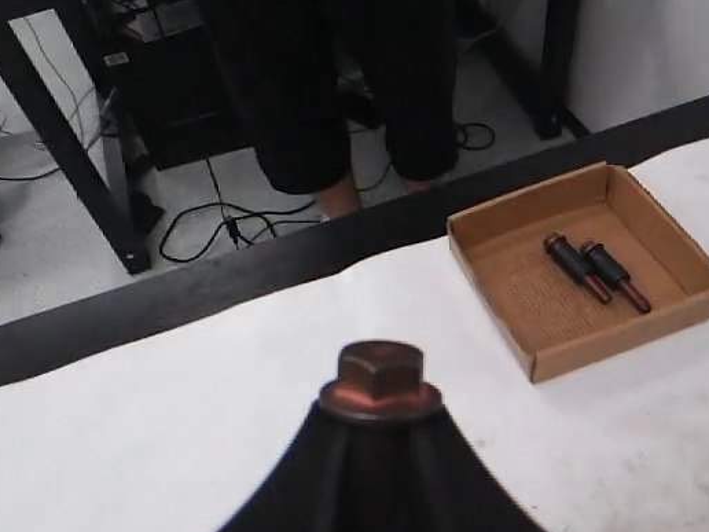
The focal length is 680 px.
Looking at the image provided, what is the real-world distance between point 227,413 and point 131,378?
0.092 m

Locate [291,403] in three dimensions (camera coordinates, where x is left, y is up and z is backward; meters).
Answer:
(0.047, -0.104, -0.518)

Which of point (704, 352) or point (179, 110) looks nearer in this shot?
point (704, 352)

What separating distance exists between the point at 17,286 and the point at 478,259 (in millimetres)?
1354

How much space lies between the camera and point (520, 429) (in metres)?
0.480

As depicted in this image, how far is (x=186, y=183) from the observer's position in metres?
1.776

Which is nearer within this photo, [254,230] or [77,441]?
[77,441]

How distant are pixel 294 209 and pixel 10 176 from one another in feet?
2.702

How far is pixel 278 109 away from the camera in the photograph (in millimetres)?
1043

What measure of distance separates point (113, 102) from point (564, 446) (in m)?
1.699

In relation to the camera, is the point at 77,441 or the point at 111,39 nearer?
the point at 77,441

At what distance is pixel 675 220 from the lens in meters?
0.533

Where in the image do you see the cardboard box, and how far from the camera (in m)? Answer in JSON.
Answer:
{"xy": [639, 322], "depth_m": 0.478}

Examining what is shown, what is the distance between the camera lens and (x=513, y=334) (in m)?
0.492

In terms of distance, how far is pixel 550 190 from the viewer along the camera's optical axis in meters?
0.576

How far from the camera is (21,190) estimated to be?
182.8cm

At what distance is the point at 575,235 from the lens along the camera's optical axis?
0.582 meters

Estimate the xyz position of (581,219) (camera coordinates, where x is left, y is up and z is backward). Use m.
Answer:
(-0.199, 0.041, -0.592)
